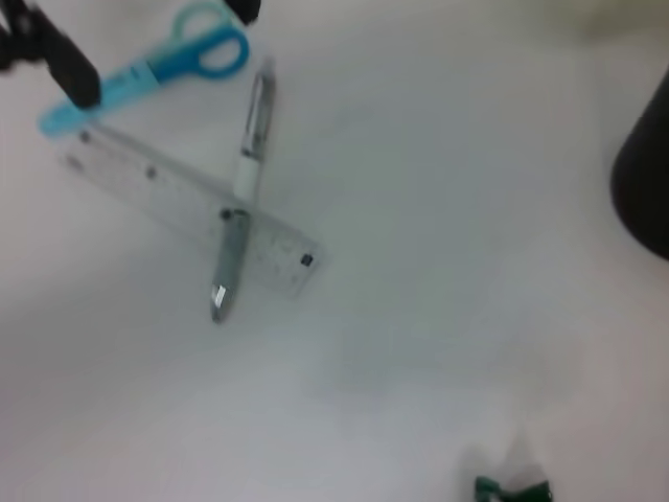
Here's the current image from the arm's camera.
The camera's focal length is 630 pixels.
[request] How far is the spot at pixel (352, 455) located from the ruler @ (189, 209)? Reply in plain English.
[reply] It comes to 14.5 centimeters.
[request] How far is the spot at pixel (227, 192) located from the spot at pixel (224, 334)? Reply in plain English.
[reply] It comes to 7.4 centimeters.
[request] How far is the spot at pixel (8, 407) located from the spot at pixel (505, 214)? Reply in plain English.
[reply] It comes to 24.8 centimeters.
[request] How far is the spot at pixel (45, 434) located from the spot at pixel (202, 121)? Reply in plain English.
[reply] It comes to 17.2 centimeters.
[request] Please tell me the depth of the spot at pixel (352, 455) as seen from the camera. Reply in plain English.
[reply] Somewhere near 27.0 centimeters.
[request] Along the viewing direction, how far away is the ruler @ (189, 209)? Reply in plain English.
[reply] The camera is 32.2 centimeters from the ruler @ (189, 209).
[request] The spot at pixel (45, 434) and the spot at pixel (202, 121): which is further from the camera? Reply in plain English.
[reply] That's the spot at pixel (202, 121).
